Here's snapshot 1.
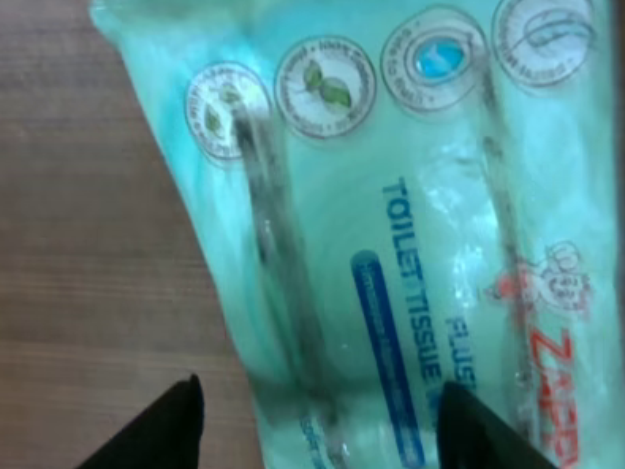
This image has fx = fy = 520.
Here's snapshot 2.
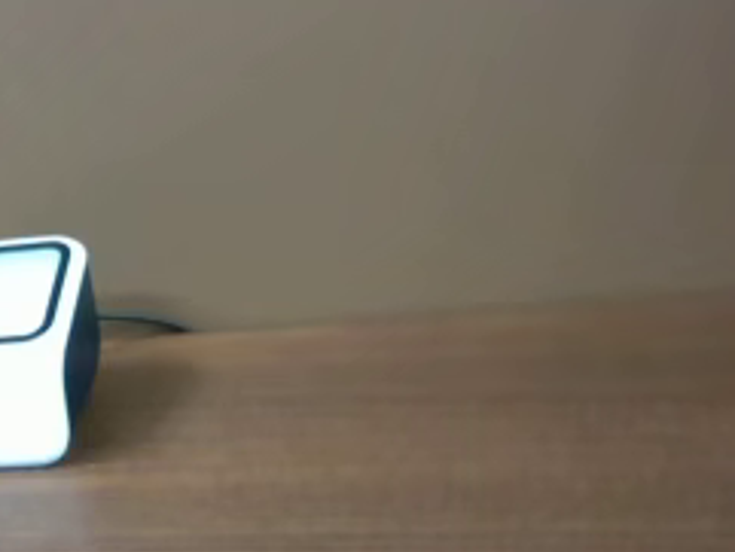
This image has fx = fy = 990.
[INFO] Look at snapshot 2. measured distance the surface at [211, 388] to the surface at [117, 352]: 9.2 centimetres
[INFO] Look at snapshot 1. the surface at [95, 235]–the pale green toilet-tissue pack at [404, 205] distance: 7.8 centimetres
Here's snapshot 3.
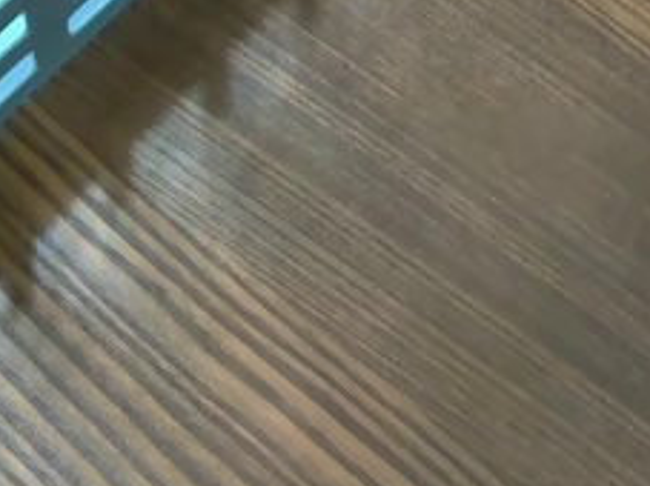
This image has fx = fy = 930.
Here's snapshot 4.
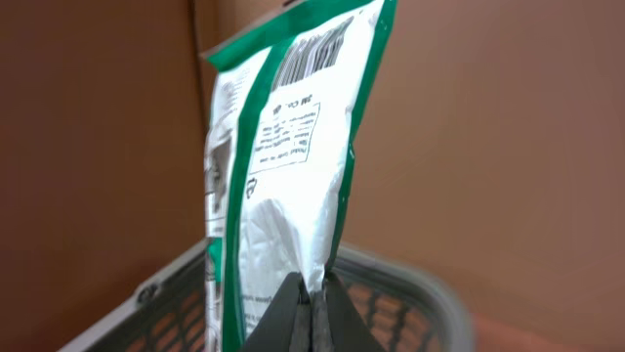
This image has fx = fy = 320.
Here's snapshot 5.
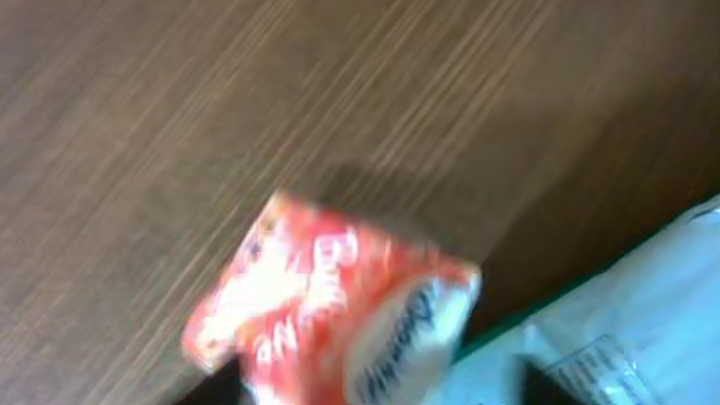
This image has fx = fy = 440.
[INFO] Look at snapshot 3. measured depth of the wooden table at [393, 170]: 25.6 centimetres
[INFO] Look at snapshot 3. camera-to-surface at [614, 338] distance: 25.5 centimetres
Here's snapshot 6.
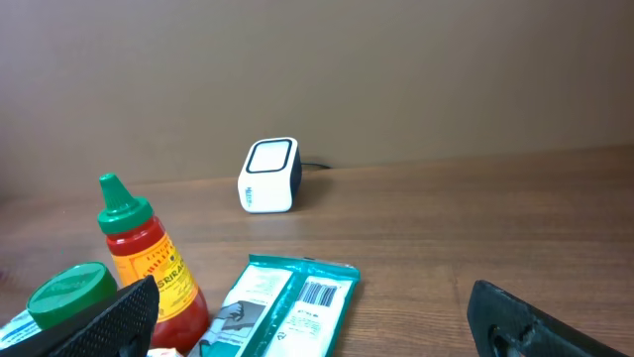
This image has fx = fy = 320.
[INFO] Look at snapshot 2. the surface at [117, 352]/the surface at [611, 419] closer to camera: the surface at [611, 419]
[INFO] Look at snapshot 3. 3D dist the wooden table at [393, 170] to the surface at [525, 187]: 3.6 centimetres
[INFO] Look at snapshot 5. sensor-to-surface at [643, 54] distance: 15.3 centimetres
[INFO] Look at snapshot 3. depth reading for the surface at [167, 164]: 24.8 centimetres
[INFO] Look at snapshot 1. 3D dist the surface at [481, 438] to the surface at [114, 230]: 9.1 centimetres
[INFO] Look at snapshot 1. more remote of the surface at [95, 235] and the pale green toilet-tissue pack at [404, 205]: the surface at [95, 235]
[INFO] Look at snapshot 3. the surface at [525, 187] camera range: 26.1 centimetres
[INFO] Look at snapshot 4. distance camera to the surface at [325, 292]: 7.8 centimetres
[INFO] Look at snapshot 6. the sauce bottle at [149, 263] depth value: 26.6 centimetres
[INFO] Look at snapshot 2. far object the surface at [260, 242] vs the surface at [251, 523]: the surface at [260, 242]
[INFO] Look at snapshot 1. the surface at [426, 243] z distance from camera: 8.4 centimetres
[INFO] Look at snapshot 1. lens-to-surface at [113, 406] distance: 13.9 centimetres
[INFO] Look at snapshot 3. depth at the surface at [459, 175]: 25.9 centimetres
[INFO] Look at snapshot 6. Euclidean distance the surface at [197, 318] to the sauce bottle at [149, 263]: 7.9 centimetres
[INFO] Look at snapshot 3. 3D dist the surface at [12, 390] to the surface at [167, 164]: 7.2 centimetres
